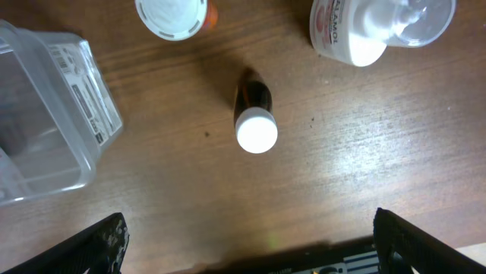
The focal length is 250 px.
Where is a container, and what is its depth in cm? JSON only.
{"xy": [61, 125], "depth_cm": 18.3}
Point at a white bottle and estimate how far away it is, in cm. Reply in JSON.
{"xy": [357, 26], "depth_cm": 15.5}
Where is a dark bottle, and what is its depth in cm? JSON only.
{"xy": [255, 125], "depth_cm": 16.9}
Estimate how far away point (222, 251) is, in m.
0.373
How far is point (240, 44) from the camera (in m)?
0.254
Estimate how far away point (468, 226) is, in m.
0.365
